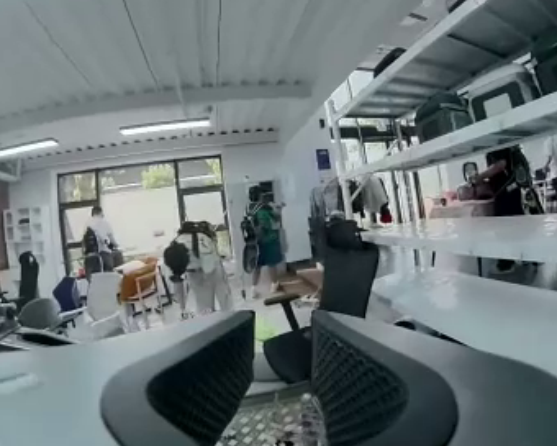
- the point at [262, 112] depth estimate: 3.81 m
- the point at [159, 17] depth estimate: 1.44 m
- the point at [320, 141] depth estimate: 5.03 m
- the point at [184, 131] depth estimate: 4.14 m
